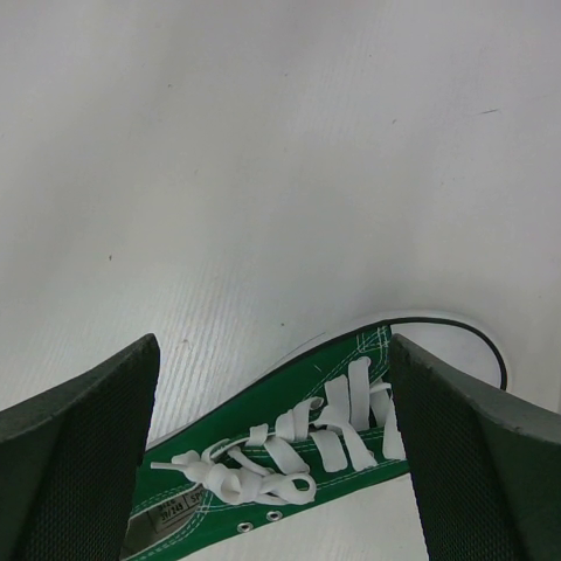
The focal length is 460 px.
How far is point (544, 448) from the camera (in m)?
0.061
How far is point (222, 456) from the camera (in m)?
0.231
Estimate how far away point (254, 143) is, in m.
0.327
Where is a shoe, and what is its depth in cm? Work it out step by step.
Position in the image: (264, 458)
Edges: (277, 366), (328, 500)
Span in pixels = sqrt((328 - 277)**2 + (500 - 366)**2) = 143 px
Physical span ~ 7.8 cm
Depth = focal length * physical span / span in pixels = 460 * 7.8 / 143 = 25.1 cm
